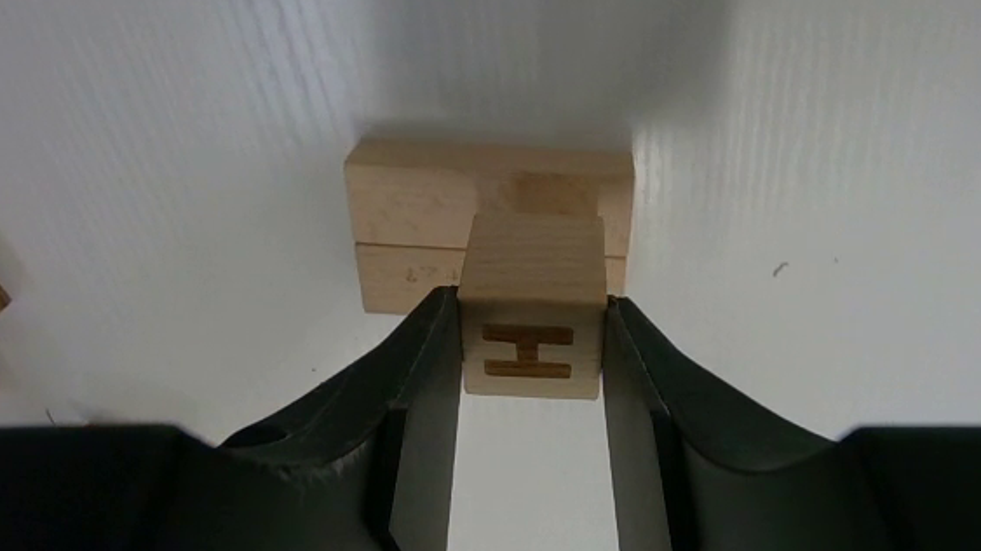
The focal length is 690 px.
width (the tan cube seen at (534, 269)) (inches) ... 1.1
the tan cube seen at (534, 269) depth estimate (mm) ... 143
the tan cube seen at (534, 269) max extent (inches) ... 1.6
